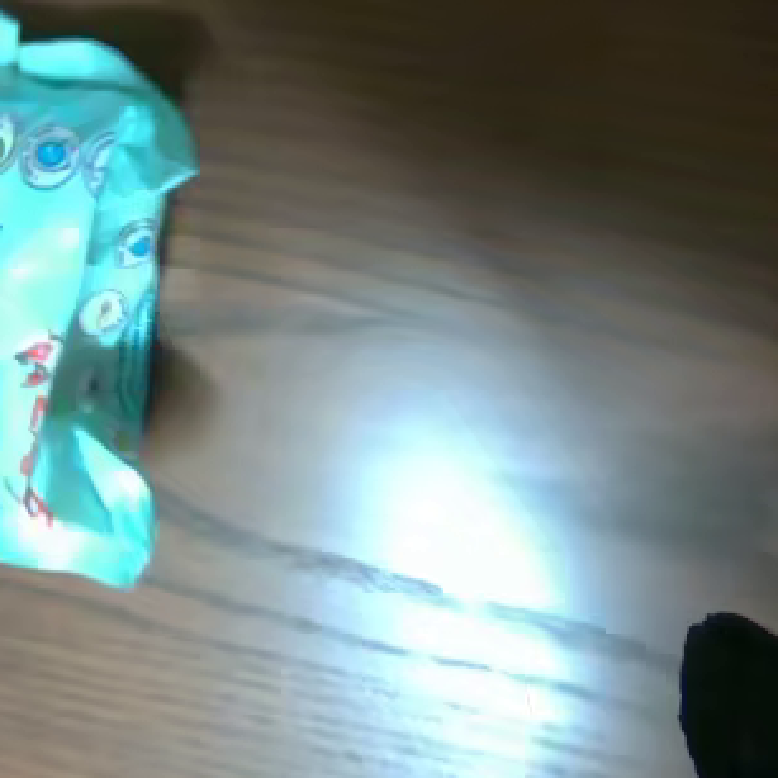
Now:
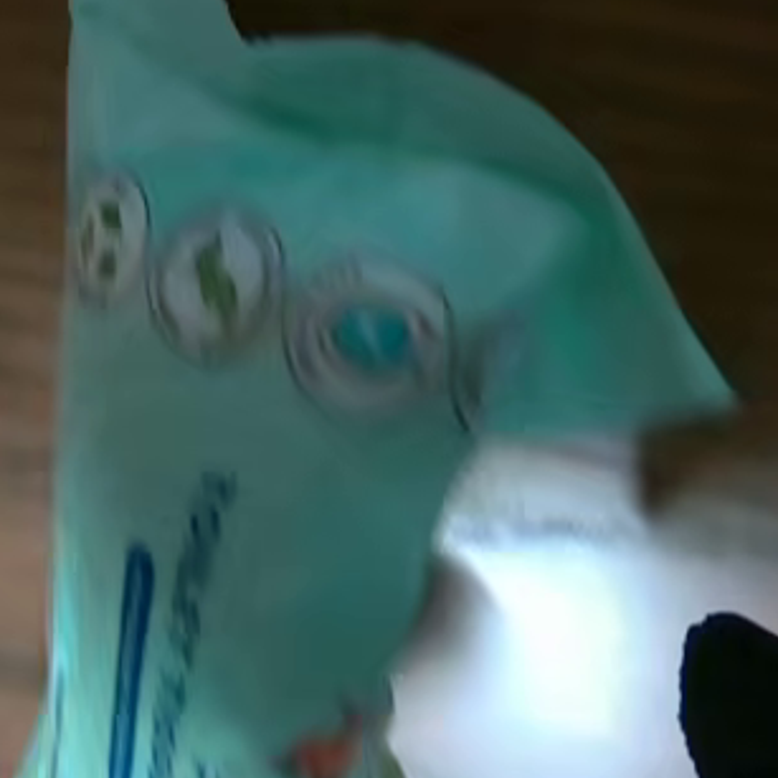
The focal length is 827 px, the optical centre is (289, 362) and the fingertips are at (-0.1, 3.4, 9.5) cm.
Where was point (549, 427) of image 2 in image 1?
[129, 186]
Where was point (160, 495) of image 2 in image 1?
out of view
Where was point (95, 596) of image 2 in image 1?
out of view
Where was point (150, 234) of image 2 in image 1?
out of view
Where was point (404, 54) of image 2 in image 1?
[86, 45]
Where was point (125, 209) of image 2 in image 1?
out of view
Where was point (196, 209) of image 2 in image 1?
out of view
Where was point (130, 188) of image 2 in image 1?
out of view
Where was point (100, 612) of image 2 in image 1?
out of view
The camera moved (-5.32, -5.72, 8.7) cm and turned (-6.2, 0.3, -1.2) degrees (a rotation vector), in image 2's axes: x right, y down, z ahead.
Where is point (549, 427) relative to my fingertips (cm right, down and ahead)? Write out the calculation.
Same point in image 1: (129, 186)
Lens distortion: small
Without the rotation = (129, 186) rotated by (6.2, -0.3, 1.2) degrees = (124, 86)
Parallax in x = 124 − 549 = -425 px
Pixels from centre = 124 − 289 = -165 px
Depth = (focal length × move right − pixels from centre × move ahead) / parallax = (827 × (-5.32) − (-165) × 8.7) / (-425) = (-4399.64 − (-1435.5)) / (-425) = -2964.14 / (-425) = 7.0 cm
Right of the camera = (x − centre x) × depth / focal length = (549 − 289) × 7.0 / 827 = 2.2 cm
Down from the camera = (y − centre y) × depth / focal length = (427 − 362) × 7.0 / 827 = 0.6 cm
Offset = (right, down, depth) − fingertips = (2.2, 0.6, 7.0) − (-0.1, 3.4, 9.5) = (2.3, -2.8, -2.5) cm
Between the fingers? no
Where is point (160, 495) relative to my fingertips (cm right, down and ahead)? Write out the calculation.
Same point in image 1: out of view, so can't triangulate
Depth ≈ 7.8 cm
Right of the camera = (x − centre x) × depth / focal length = (160 − 289) × 7.8 / 827 = -1.2 cm
Down from the camera = (y − centre y) × depth / focal length = (495 − 362) × 7.8 / 827 = 1.3 cm
Offset = (right, down, depth) − fingertips = (-1.2, 1.3, 7.8) − (-0.1, 3.4, 9.5) = (-1.1, -2.1, -1.7) cm
Between the fingers? no
